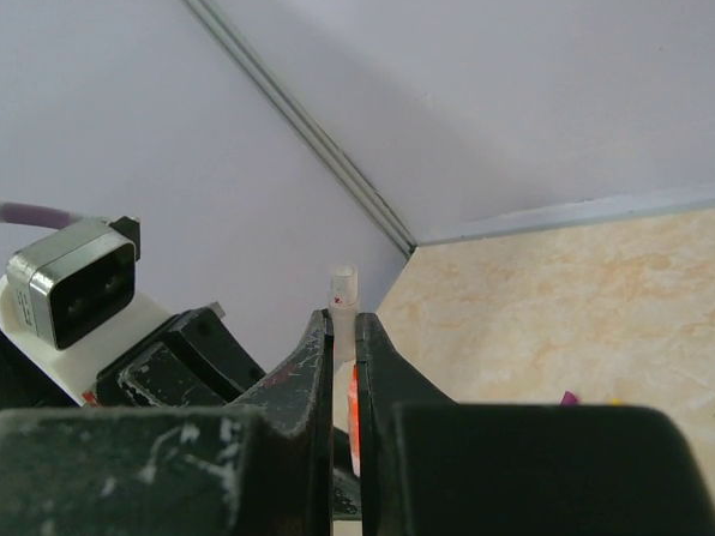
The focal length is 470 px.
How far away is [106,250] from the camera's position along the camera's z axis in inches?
7.51

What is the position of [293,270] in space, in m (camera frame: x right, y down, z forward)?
(-0.116, 0.004, 0.854)

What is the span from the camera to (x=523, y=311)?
0.618m

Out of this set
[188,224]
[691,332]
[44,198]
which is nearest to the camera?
[691,332]

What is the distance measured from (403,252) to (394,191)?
5.78 inches

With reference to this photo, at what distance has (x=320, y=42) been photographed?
0.728 metres

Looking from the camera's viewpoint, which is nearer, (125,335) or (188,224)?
(125,335)

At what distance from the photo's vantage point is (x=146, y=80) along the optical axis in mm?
730

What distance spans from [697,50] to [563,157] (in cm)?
20.4

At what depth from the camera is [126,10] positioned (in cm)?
71.9

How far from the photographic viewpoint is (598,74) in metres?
0.536

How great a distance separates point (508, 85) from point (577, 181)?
0.565 ft

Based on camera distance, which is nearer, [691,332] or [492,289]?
[691,332]

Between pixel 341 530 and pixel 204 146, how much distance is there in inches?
23.79

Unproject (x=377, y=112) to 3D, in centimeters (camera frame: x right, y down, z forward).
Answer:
(3.3, -25.8, 77.7)

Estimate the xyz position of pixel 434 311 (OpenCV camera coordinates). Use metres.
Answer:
(0.123, 0.069, 0.749)

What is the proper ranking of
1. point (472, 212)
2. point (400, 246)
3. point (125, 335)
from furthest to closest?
point (400, 246) → point (472, 212) → point (125, 335)

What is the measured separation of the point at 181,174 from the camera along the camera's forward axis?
0.752m

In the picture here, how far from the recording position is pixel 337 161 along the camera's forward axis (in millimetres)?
903

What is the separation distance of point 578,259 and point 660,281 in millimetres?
116

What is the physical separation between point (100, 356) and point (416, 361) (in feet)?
1.751

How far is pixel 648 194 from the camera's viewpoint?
0.609 metres

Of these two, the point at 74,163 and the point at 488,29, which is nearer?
the point at 488,29
